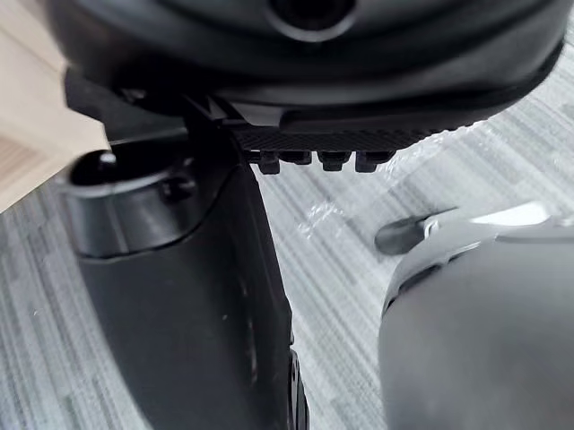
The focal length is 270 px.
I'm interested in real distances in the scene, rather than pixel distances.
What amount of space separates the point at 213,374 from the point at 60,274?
2.794ft

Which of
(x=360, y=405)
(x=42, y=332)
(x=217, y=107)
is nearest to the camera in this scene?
(x=217, y=107)

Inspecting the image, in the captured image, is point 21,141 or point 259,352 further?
point 21,141

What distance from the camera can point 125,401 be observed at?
1.883 ft

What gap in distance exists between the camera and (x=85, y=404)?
1.934ft

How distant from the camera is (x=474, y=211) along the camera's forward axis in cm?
52.4

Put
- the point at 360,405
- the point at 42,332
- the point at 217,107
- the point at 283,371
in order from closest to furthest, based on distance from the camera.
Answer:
the point at 217,107
the point at 283,371
the point at 360,405
the point at 42,332

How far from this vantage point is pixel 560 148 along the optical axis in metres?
0.53

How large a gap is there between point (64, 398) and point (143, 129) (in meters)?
0.85

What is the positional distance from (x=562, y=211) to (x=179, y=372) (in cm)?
69.3

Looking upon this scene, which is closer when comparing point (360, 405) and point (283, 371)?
point (283, 371)

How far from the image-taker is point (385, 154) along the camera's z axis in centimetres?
8.9

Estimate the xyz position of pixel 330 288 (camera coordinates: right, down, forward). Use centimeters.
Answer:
(7.9, 14.1, 54.9)

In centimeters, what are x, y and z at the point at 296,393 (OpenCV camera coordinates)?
(0.2, 6.4, 9.9)

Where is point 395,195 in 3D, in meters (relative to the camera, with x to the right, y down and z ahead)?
(0.216, -0.051, 0.562)

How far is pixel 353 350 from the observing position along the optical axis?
1.689 ft

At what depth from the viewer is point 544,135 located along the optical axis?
53.8 cm

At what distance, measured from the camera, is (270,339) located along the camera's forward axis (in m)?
0.07

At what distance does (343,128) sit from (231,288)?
0.148ft

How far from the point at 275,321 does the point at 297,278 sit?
49.9 cm

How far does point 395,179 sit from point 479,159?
0.17 meters

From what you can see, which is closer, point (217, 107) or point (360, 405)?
point (217, 107)

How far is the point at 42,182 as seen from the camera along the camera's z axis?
748 mm
